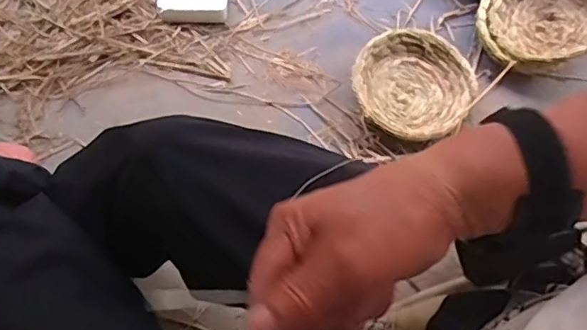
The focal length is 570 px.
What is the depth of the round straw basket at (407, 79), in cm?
91.7
